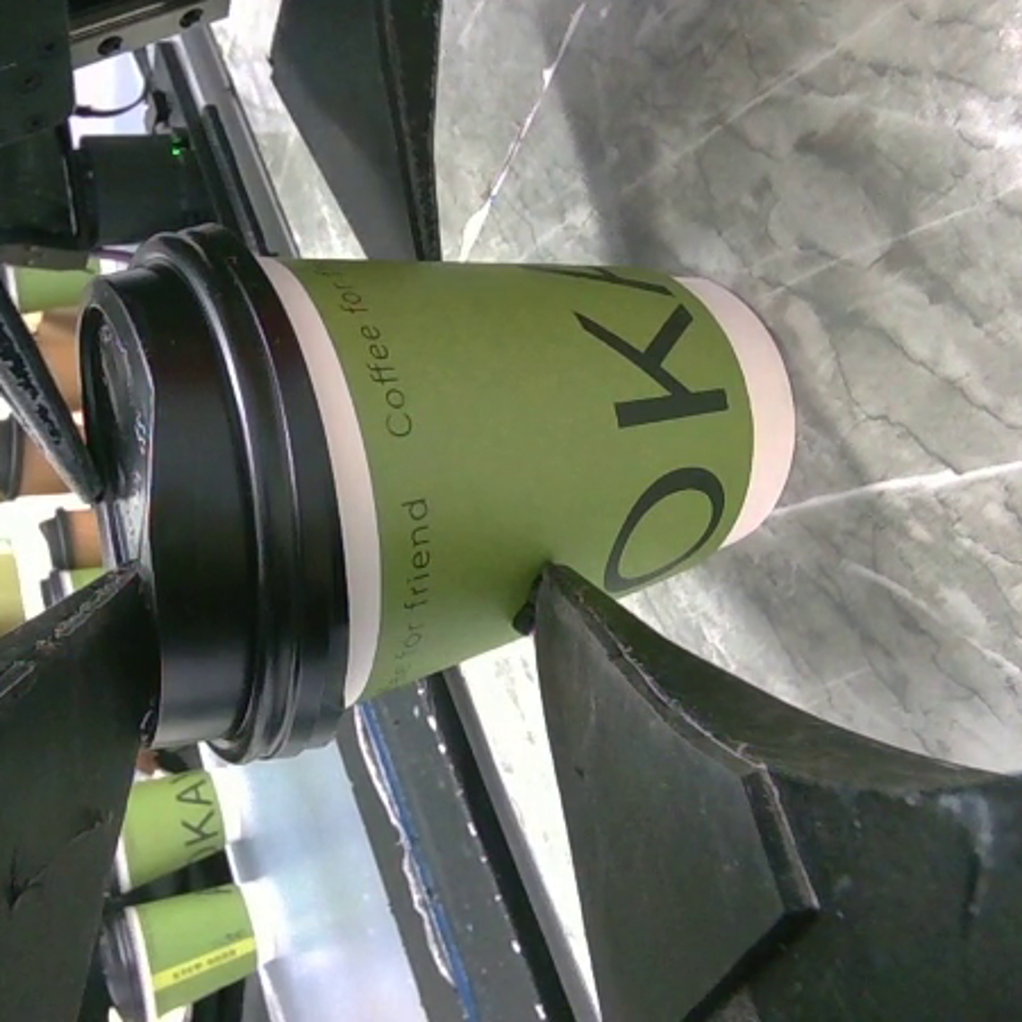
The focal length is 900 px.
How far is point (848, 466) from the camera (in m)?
0.16
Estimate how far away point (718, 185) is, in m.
0.18
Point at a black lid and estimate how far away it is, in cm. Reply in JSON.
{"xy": [205, 421], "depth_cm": 12.0}
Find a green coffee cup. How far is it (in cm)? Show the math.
Pixel: (185, 818)
Edges: (155, 780), (189, 864)
Apparent size = sqrt((189 - 155)^2 + (864 - 780)^2) = 91 px
Physical size ≈ 7.2 cm
Depth = focal length * physical size / apparent size = 900 * 7.2 / 91 = 71.2 cm
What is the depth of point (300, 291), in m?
0.13
